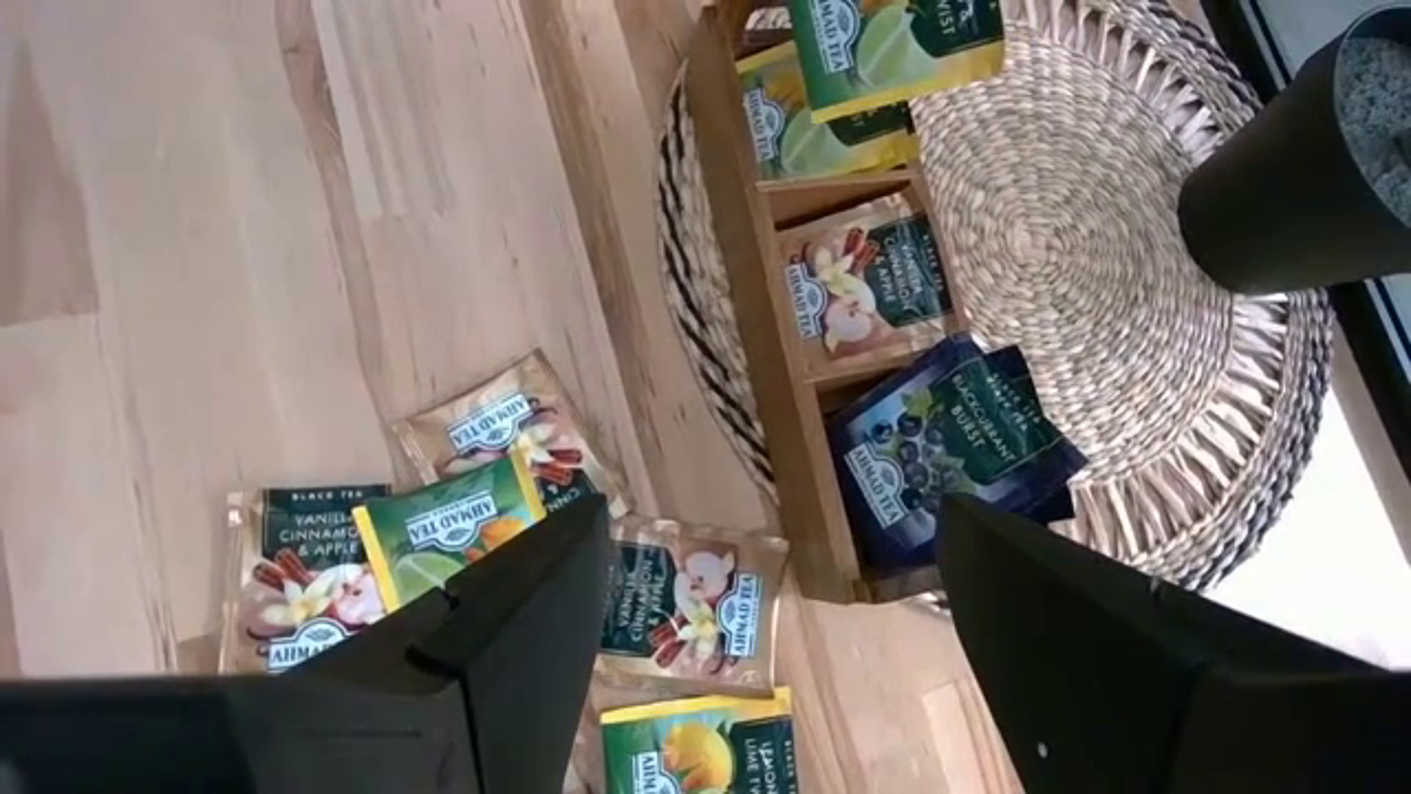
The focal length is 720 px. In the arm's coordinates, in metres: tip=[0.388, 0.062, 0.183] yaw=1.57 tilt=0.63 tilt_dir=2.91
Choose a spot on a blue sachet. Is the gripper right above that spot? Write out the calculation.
Blue sachet: pixel (949, 431)
Spot straight below the gripper: (666, 558)
Offset right in the image ~ 0.095 m
Offset up in the image ~ 0.044 m
Image right, in the arm's axes = (cos(yaw), sin(yaw)) = (cos(1.57), sin(1.57)) = (0.001, 1.000)
Image up, in the arm's axes = (-sin(yaw), cos(yaw)) = (-1.000, 0.001)
Move = offset right * image right + offset up * image up = 0.095 * (0.001, 1.000) + 0.044 * (-1.000, 0.001) = (-0.044, 0.095) m
Target = tip + move = (0.388, 0.062) + (-0.044, 0.095) = (0.344, 0.157) m
Distance to move = sqrt((-0.044)**2 + 0.095**2) = 0.105 m
Lined up (within 0.02 m)? 0.105 >= 0.02, so no
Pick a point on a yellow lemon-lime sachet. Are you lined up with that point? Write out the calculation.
Yellow lemon-lime sachet: pixel (433, 528)
Spot straight below the gripper: (666, 558)
Offset right in the image ~ -0.089 m
Offset up in the image ~ 0.009 m
Image right, in the arm's axes = (cos(yaw), sin(yaw)) = (cos(1.57), sin(1.57)) = (0.001, 1.000)
Image up, in the arm's axes = (-sin(yaw), cos(yaw)) = (-1.000, 0.001)
Move = offset right * image right + offset up * image up = -0.089 * (0.001, 1.000) + 0.009 * (-1.000, 0.001) = (-0.009, -0.089) m
Target = tip + move = (0.388, 0.062) + (-0.009, -0.089) = (0.379, -0.027) m
Distance to move = sqrt((-0.009)**2 + (-0.089)**2) = 0.089 m
Lined up (within 0.02 m)? 0.089 >= 0.02, so no
